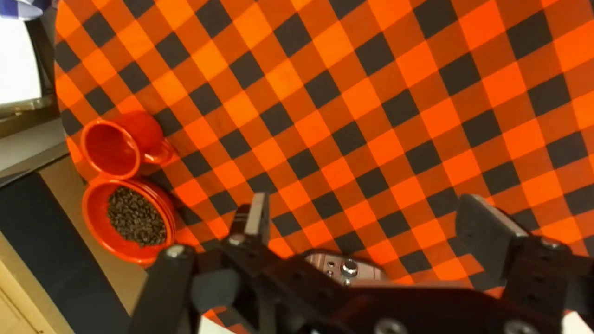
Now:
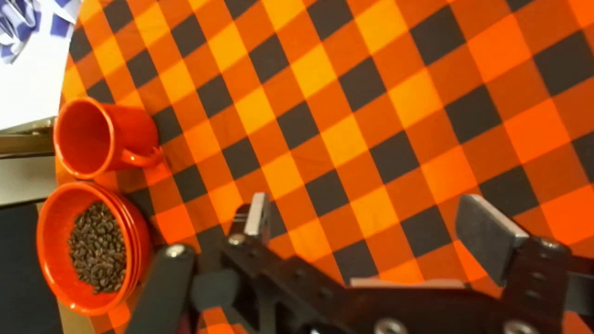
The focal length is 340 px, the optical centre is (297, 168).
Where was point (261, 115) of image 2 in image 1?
[246, 113]
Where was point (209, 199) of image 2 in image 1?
[215, 173]
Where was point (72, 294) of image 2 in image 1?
[122, 250]
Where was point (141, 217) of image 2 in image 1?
[163, 191]
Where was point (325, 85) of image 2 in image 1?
[296, 90]
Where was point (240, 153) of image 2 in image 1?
[234, 140]
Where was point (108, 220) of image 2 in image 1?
[138, 198]
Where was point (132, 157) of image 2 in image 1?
[151, 159]
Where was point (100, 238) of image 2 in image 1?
[136, 212]
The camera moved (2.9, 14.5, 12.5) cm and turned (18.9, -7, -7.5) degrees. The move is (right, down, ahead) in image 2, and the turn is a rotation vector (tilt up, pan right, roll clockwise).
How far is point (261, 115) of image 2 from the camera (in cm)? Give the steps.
Same point in image 1: (246, 113)
Lens distortion: small
Without the rotation = (246, 113) rotated by (-18.9, 7, 7.5) degrees = (288, 223)
Disparity in y = 223 - 115 = 108 px
Pixels from centre = 223 - 168 = 55 px
Depth = (focal length · move down - pixels from centre · move ahead) / disparity = (340 · 14.5 - 55 · 12.5) / 108 = (4930 - 687.5) / 108 = 4242.5 / 108 = 39.3 cm
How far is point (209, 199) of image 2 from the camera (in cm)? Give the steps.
Same point in image 1: (215, 173)
Lens distortion: small
Without the rotation = (215, 173) rotated by (-18.9, 7, 7.5) degrees = (247, 280)
Disparity in y = 280 - 199 = 81 px
Pixels from centre = 280 - 168 = 112 px
Depth = (focal length · move down - pixels from centre · move ahead) / disparity = (340 · 14.5 - 112 · 12.5) / 81 = (4930 - 1400) / 81 = 3530 / 81 = 43.6 cm
